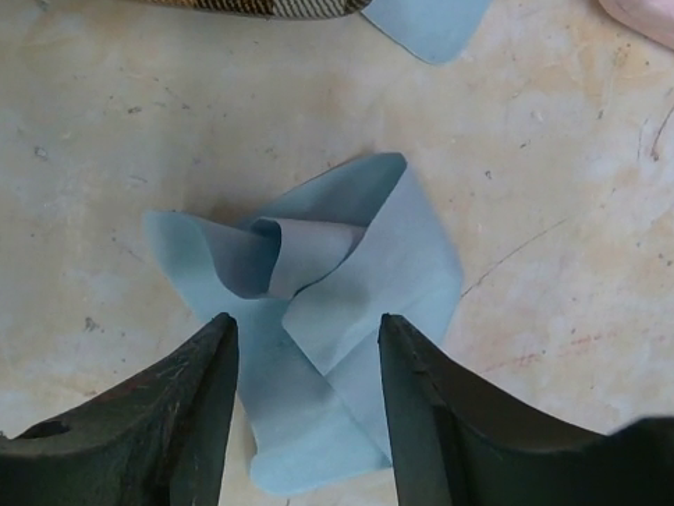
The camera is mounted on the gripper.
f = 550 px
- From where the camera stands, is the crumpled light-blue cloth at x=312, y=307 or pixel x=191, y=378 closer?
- Pixel x=191, y=378.
